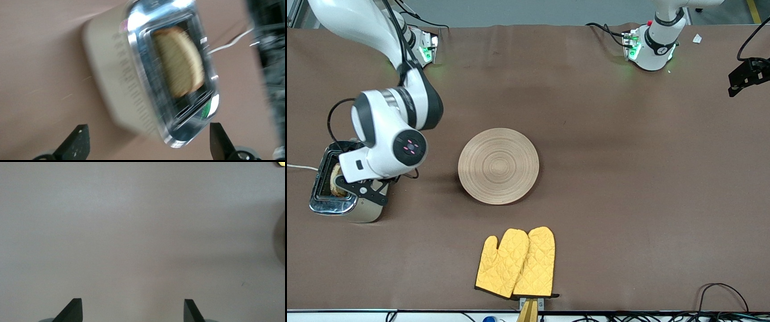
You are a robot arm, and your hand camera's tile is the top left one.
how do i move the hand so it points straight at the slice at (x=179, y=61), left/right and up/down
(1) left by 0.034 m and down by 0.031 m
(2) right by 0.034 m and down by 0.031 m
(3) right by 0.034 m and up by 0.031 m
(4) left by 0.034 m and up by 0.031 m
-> (3) right by 0.034 m and up by 0.031 m
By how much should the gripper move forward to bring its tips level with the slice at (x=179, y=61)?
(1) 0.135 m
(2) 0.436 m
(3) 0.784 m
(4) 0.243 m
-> (1) 0.135 m
